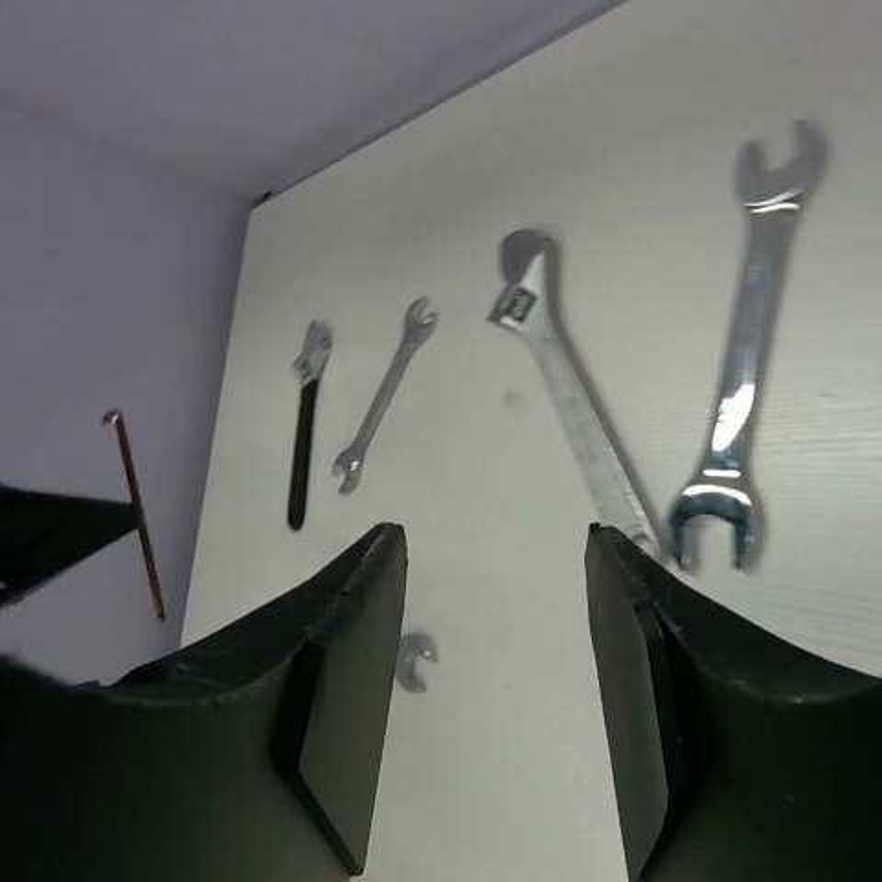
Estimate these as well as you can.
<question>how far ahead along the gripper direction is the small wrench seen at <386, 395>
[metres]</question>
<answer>0.320 m</answer>
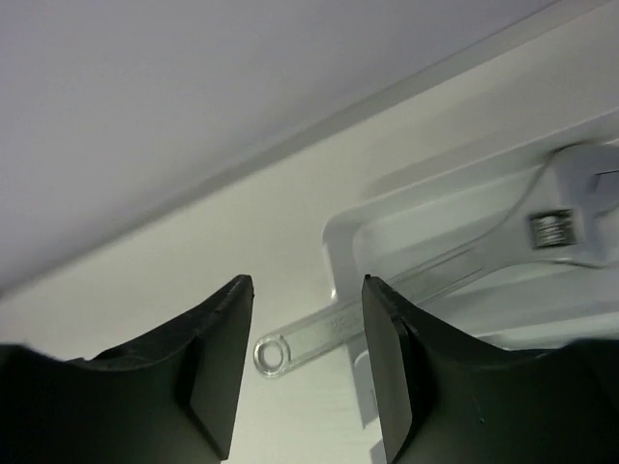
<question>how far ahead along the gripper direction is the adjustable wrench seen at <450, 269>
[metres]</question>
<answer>0.060 m</answer>
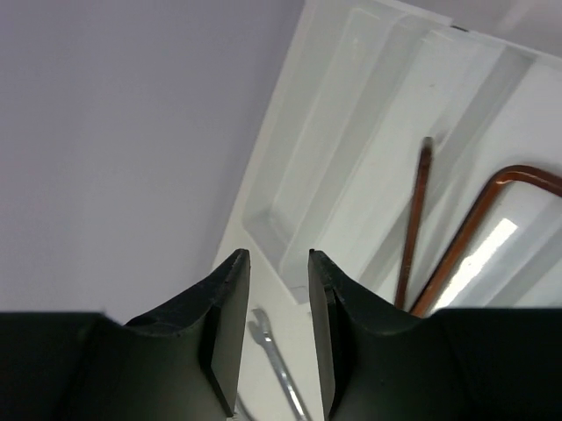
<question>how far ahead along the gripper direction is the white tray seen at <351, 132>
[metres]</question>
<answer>0.164 m</answer>
